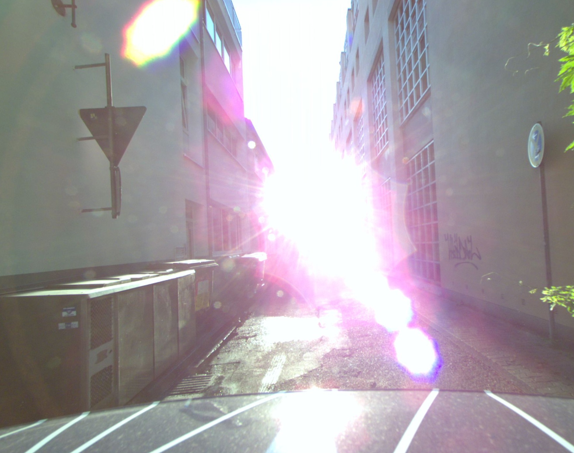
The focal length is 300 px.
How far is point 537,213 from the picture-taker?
3839 millimetres

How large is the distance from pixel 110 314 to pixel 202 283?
2.67m

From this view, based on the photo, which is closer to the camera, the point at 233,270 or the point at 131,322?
the point at 131,322

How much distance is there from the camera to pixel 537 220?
3848mm

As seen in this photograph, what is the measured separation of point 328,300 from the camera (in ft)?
29.8

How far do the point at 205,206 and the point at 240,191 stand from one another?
412cm

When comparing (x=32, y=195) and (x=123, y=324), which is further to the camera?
(x=32, y=195)

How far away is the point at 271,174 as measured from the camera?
21.4m

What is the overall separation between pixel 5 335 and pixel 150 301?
1.29m

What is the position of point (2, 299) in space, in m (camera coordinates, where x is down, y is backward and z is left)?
(0.70, -3.25, 2.59)

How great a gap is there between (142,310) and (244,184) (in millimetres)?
9803

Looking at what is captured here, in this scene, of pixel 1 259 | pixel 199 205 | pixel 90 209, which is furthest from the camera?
pixel 199 205

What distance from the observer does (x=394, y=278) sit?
1144cm

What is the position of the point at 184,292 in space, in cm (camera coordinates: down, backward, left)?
(102, -482, 148)

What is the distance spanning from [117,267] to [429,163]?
820cm

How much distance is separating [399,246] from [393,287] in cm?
165

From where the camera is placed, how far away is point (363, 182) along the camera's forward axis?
20.1 meters

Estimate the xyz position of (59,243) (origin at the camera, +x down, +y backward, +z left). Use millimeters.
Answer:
(215, -3919, 2545)

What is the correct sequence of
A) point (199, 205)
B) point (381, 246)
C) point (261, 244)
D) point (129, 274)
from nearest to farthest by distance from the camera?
point (129, 274) → point (199, 205) → point (381, 246) → point (261, 244)

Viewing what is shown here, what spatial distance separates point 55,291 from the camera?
12.5 feet

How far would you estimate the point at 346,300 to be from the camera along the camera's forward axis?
8789 millimetres

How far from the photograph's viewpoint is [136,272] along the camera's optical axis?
534cm

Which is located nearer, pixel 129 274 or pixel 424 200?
pixel 129 274
